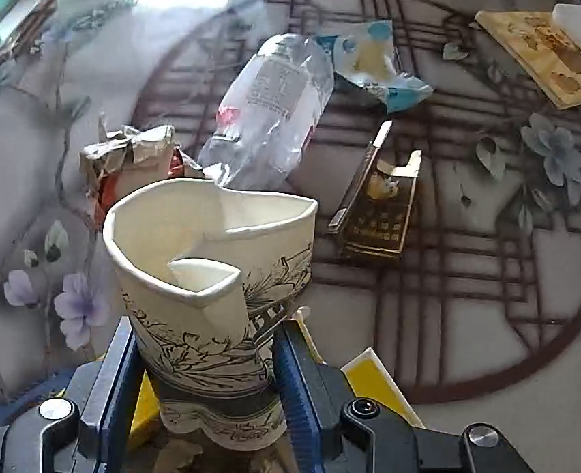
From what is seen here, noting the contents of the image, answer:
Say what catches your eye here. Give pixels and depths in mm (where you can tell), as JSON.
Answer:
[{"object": "clear plastic bottle", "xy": [275, 110]}, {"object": "dark flat pack", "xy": [378, 206], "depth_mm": 261}, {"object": "crushed paper cup", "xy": [214, 288], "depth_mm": 88}]

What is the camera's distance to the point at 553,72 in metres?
0.360

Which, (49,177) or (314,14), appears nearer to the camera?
(49,177)

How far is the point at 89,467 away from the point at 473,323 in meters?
0.240

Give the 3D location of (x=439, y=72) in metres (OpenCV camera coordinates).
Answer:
(0.146, -0.149, 0.355)

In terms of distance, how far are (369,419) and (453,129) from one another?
296 mm

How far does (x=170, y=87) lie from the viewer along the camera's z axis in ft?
1.103

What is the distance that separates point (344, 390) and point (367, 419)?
0.012m

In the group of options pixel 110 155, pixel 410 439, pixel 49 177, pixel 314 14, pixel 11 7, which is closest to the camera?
pixel 410 439

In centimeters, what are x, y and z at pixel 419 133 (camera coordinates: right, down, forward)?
(10.5, -7.9, 31.6)

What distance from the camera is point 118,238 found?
0.318ft

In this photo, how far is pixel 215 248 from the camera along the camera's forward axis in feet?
0.354

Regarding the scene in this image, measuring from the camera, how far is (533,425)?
8.42 inches

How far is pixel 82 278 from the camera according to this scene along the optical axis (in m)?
0.250

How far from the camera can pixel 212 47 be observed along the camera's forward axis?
36.4 centimetres

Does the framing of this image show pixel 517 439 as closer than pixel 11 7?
Yes

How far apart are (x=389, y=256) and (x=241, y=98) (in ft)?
0.438

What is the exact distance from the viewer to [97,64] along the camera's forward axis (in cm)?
35.5
